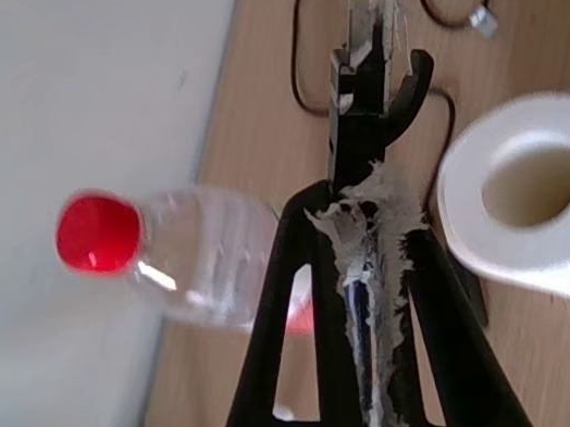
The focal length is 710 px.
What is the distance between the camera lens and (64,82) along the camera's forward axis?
0.468 m

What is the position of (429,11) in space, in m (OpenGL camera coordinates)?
(0.090, 0.126, -0.444)

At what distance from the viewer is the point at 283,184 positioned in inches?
19.70

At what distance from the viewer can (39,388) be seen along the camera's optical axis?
474 mm

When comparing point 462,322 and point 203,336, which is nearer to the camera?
point 462,322

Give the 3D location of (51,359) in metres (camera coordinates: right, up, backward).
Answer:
(-0.160, -0.100, -0.479)

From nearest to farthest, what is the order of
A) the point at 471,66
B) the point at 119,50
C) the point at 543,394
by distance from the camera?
the point at 543,394, the point at 471,66, the point at 119,50

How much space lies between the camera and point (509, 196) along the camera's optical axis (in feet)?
0.996

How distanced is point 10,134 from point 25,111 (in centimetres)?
1.8

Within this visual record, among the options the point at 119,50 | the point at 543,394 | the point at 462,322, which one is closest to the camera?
the point at 462,322

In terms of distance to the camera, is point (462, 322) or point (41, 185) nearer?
point (462, 322)

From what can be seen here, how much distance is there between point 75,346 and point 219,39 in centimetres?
25.7

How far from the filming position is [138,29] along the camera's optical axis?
0.507 meters

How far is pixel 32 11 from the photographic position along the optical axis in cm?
44.8

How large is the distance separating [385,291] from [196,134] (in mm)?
462

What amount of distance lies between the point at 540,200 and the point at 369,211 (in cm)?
21.2

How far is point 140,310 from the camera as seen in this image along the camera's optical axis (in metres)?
0.531

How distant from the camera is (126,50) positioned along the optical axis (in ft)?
1.642

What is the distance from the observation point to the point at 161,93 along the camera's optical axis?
1.725 feet

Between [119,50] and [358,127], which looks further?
[119,50]

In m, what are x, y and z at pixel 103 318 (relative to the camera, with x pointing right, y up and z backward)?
(-0.131, -0.076, -0.507)

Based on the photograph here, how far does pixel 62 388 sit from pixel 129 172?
15.9cm

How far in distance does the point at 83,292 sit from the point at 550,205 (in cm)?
32.3
